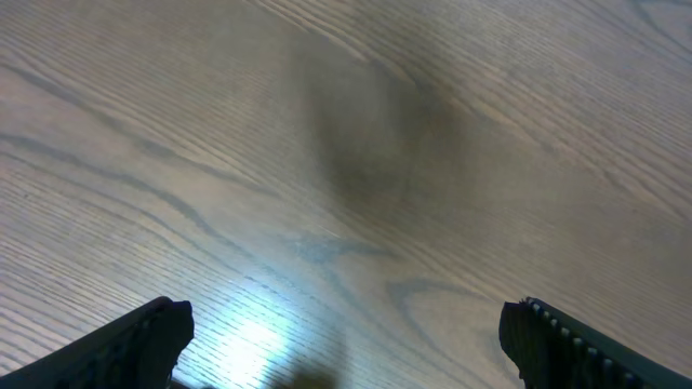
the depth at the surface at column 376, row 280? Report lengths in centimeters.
It's about 36.0 centimeters away.
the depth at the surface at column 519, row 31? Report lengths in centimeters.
It's about 42.4 centimeters away.
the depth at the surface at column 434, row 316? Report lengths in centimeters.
It's about 35.9 centimeters away.
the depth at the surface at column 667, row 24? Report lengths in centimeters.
It's about 44.3 centimeters away.
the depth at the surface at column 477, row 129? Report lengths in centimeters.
It's about 39.7 centimeters away.
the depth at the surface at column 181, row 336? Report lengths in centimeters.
It's about 9.2 centimeters away.
